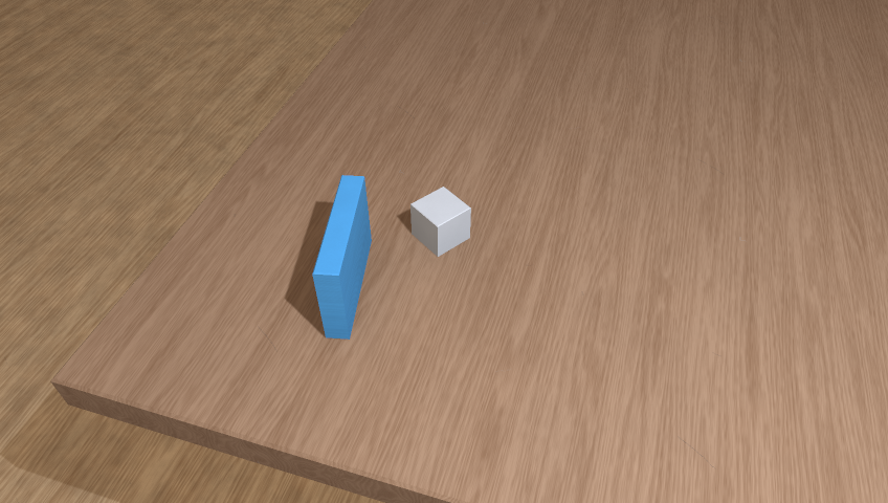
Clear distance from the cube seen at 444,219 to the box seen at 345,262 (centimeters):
3
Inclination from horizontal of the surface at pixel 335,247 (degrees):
0
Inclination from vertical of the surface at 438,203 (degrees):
90
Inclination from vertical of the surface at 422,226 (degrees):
0
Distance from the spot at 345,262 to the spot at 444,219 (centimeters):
9
